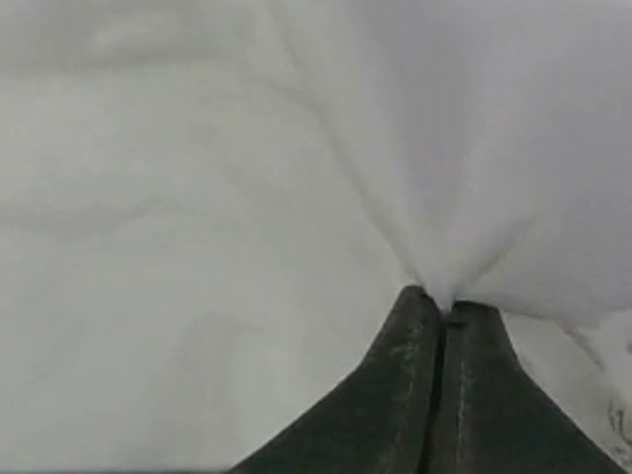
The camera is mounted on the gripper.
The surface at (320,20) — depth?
0.240 m
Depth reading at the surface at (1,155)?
0.267 m
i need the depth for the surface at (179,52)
0.256 m
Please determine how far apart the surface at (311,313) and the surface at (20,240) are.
0.080 m
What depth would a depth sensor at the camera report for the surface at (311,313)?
0.272 m
